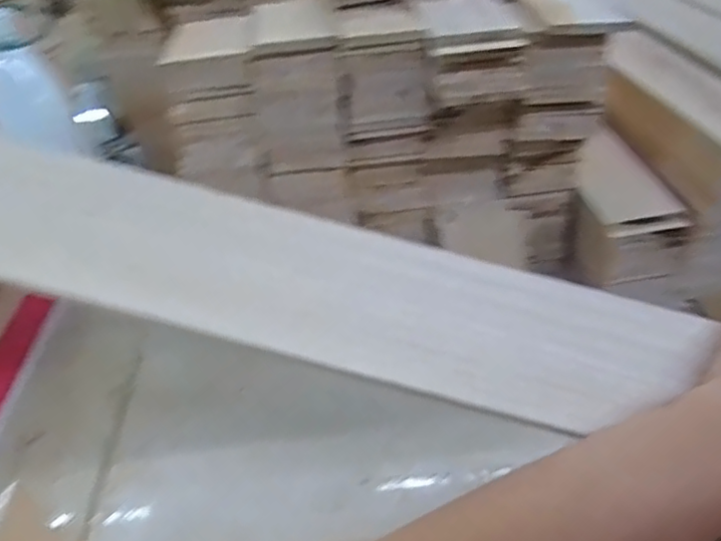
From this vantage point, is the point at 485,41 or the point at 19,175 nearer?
the point at 19,175

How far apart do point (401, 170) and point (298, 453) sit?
0.961 feet

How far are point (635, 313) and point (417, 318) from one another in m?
0.11

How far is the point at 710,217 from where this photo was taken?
61.6 centimetres

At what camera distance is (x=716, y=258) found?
2.074 feet

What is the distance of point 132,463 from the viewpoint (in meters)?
0.59

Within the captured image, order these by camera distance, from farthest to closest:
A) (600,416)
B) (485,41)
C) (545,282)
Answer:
(485,41)
(545,282)
(600,416)

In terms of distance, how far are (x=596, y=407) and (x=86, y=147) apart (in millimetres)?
583

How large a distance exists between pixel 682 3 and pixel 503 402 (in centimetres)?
72.4

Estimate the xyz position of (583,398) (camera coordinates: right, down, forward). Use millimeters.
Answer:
(102, 59, 288)

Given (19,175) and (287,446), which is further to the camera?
(287,446)

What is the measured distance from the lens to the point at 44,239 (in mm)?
299

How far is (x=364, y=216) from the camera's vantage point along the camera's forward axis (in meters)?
0.66

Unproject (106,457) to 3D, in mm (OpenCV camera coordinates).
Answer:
(-241, 178, 601)

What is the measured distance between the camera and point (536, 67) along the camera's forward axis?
1.886 feet

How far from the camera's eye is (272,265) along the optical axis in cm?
31.0

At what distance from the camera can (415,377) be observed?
11.38 inches

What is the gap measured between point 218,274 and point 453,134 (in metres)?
0.36

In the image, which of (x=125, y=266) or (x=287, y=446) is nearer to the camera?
(x=125, y=266)

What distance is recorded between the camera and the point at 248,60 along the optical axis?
0.56 m

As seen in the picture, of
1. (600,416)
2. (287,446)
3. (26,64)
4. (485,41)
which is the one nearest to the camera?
(600,416)

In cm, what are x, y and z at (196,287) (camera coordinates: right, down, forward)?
(-7.7, 0.8, 30.2)

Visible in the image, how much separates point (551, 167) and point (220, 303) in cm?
44.3
